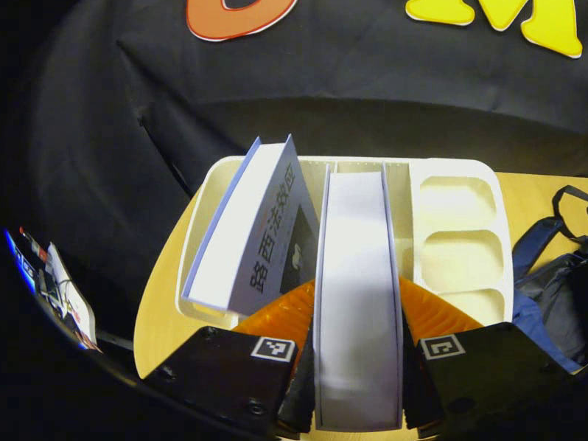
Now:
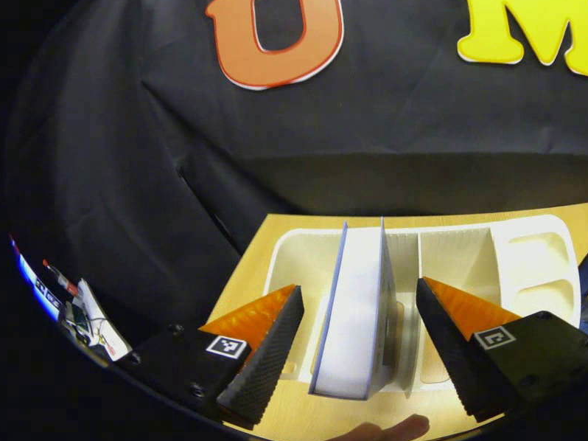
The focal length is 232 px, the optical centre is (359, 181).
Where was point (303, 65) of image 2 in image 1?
[260, 19]
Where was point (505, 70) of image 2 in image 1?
[453, 30]
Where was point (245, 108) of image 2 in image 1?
[203, 57]
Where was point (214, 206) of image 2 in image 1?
[171, 156]
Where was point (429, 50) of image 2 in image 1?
[378, 8]
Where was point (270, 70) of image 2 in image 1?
[230, 24]
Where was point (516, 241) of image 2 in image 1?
[437, 182]
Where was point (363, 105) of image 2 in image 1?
[309, 54]
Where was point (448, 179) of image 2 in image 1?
[386, 128]
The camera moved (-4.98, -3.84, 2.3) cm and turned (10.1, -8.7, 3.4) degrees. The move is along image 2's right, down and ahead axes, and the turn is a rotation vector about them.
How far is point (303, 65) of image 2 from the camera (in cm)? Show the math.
Match in image 1: (260, 19)
Lens distortion: too large to triangulate
Depth by eye ~ 33.9 cm
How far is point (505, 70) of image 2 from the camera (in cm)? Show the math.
Match in image 1: (453, 30)
Lens distortion: too large to triangulate
Depth by eye ~ 27.9 cm
